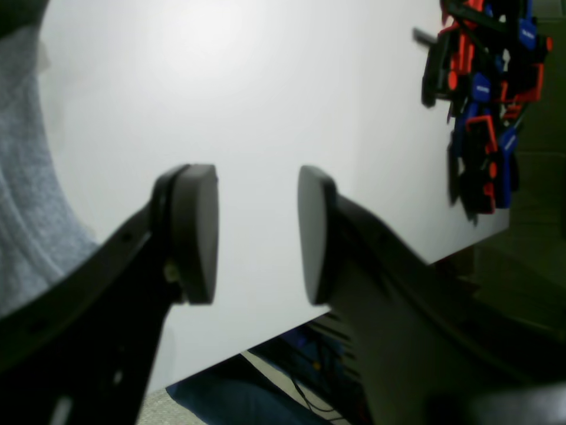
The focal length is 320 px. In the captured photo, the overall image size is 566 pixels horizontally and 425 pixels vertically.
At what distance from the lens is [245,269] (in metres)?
0.274

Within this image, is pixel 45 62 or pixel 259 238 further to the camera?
pixel 259 238

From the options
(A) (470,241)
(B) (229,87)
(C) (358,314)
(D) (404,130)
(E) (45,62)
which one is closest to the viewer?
(C) (358,314)

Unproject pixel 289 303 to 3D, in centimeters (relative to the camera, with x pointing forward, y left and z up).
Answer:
(31.6, -0.5, -8.9)

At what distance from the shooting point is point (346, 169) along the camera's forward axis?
35.6cm

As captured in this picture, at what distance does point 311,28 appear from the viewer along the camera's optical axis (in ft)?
0.971

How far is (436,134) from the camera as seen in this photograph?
0.465 meters

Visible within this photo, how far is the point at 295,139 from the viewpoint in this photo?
0.299m

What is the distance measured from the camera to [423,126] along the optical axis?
1.448 ft

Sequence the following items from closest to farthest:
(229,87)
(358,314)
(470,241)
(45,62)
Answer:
1. (358,314)
2. (45,62)
3. (229,87)
4. (470,241)

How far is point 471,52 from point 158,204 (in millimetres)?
482

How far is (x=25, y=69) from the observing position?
0.504ft

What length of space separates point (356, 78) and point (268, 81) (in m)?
0.121

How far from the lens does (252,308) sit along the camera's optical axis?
28.3cm

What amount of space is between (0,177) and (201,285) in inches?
5.41

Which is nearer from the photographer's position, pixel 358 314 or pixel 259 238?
pixel 358 314

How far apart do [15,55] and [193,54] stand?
10.5 centimetres

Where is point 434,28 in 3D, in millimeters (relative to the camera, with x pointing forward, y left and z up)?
(428, -193, 236)

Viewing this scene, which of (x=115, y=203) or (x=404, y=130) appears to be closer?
(x=115, y=203)

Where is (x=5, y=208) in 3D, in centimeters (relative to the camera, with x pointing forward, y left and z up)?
(15.2, 14.1, 0.2)

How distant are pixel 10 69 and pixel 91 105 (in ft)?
0.130

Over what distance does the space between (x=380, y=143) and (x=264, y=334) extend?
25.0 centimetres

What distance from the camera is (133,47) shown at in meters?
0.193
